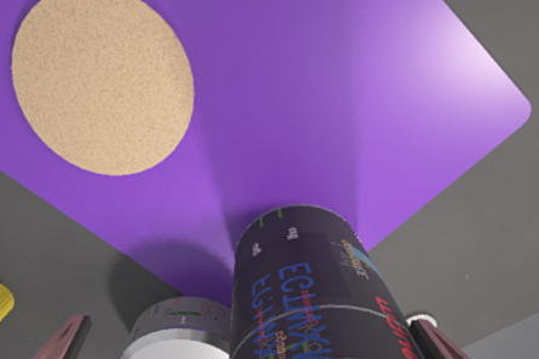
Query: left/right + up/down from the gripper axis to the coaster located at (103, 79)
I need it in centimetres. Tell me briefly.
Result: 6.9 cm left and 6.6 cm up should do it.
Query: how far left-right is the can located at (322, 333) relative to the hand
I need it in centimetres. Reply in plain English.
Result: 2.1 cm right to line up with the can located at (322, 333).
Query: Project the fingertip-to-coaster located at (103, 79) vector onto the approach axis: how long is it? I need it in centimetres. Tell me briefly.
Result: Close to 9.0 cm.
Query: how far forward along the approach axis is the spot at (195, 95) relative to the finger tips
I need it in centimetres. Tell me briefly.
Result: 9.2 cm more.
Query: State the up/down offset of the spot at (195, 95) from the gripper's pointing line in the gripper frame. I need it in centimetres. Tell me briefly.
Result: Looks like 5.8 cm up.
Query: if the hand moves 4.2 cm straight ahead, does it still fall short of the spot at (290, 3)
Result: yep
